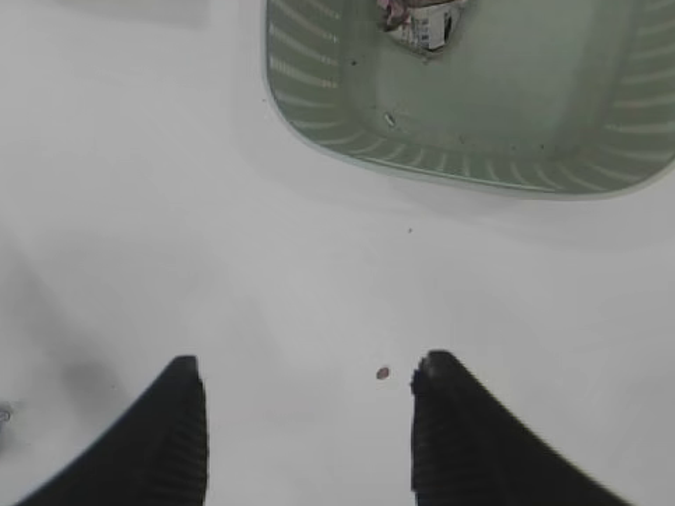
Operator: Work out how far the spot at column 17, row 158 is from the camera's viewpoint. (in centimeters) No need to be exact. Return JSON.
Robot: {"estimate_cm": 36}
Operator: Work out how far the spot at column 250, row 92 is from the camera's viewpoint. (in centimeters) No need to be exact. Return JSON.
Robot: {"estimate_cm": 34}
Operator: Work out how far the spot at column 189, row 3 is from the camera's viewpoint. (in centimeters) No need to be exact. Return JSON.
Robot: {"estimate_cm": 34}
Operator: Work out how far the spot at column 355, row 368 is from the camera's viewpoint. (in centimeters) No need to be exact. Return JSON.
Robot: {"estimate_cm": 34}
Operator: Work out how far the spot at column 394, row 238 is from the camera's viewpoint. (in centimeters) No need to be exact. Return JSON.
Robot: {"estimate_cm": 33}
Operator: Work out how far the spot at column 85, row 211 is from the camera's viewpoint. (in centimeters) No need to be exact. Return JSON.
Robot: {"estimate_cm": 36}
